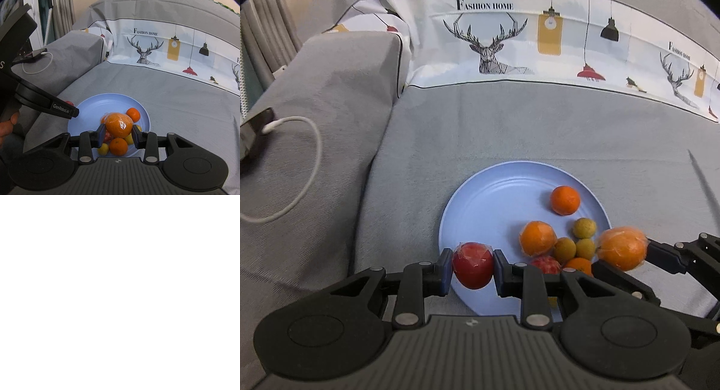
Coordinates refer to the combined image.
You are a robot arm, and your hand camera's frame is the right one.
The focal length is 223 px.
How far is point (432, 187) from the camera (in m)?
0.285
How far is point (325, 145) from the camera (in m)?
0.180
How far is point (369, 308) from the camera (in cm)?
6.5
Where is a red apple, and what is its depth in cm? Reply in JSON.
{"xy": [473, 265], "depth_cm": 12.8}
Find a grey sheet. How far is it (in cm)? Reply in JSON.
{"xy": [540, 126], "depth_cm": 34.5}
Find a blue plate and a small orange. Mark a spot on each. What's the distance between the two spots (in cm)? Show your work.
Blue plate: pixel (480, 192), depth ≈ 26.6 cm
Small orange: pixel (565, 200), depth ≈ 24.0 cm
Difference in the image plane ≈ 9.7 cm
Depth difference = 26.6 − 24.0 = 2.6 cm
Total distance = √(difference in the image plane² + depth difference²) = √(9.7² + 2.6²) = 10.0 cm
